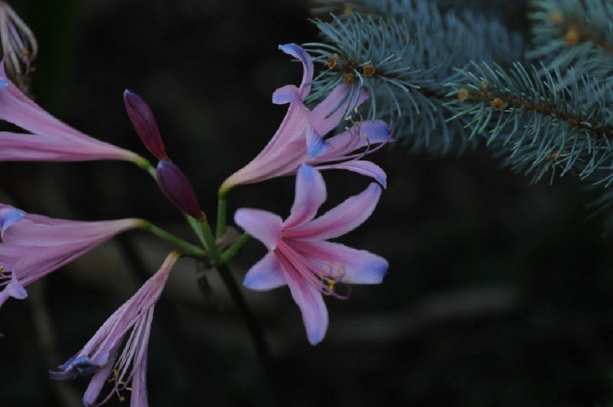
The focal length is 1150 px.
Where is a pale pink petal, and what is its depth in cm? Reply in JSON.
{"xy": [339, 217], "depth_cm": 49.4}
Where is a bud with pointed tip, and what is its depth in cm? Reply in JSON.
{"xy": [144, 124], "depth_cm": 51.9}
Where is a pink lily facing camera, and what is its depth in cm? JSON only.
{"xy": [312, 248], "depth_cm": 50.6}
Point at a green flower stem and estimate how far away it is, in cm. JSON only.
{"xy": [246, 313], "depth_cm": 56.1}
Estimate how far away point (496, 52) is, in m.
0.59
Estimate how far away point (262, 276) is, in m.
0.48
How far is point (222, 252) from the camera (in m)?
0.54
